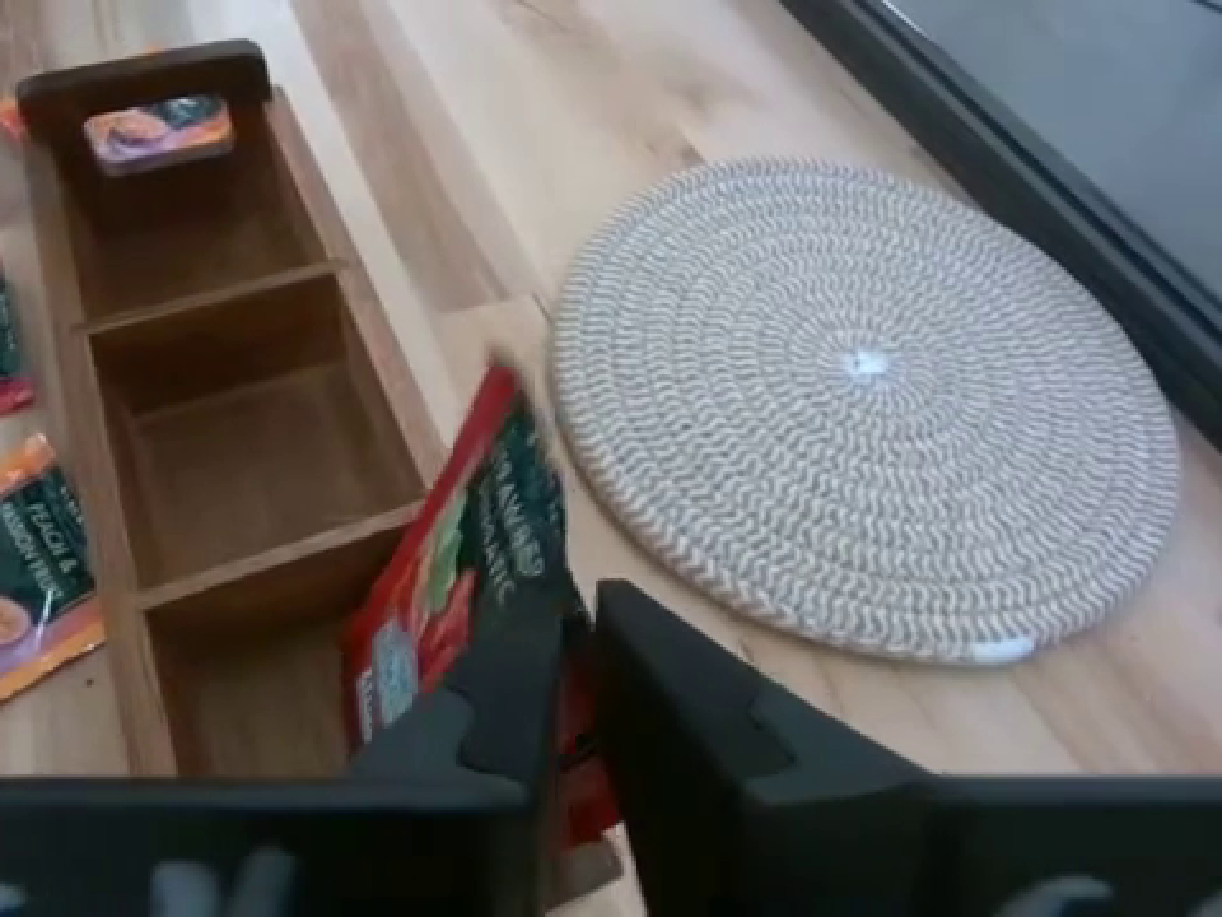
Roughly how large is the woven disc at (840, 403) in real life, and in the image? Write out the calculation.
Real size ≈ 19.5 cm
Edges: (558, 295), (1166, 529)
Size in the image = √((1166 − 558)² + (529 − 295)²) = 651 px
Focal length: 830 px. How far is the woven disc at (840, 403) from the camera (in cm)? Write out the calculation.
Depth = focal length × real size / size in the image = 830 × 19.5 / 651 = 24.9 cm
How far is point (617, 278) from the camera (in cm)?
28.1
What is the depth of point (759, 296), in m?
0.281
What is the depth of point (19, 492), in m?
0.228
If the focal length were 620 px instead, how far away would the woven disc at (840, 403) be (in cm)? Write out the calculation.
Depth = focal length × real size / size in the image = 620 × 19.5 / 651 = 18.6 cm
